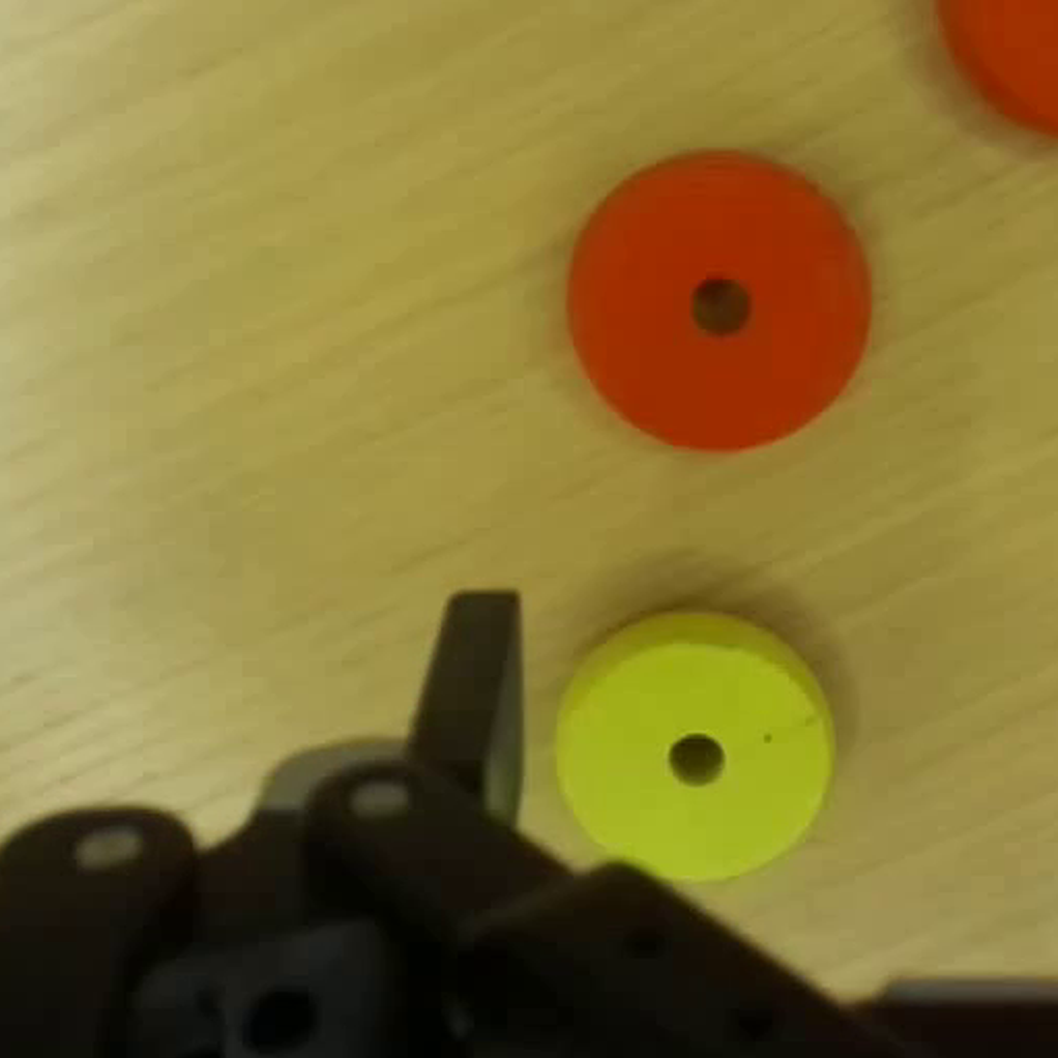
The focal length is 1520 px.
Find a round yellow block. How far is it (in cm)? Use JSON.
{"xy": [698, 814], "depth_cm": 19.8}
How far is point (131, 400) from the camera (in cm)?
19.6
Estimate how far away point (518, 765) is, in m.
0.143
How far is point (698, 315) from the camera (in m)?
0.186
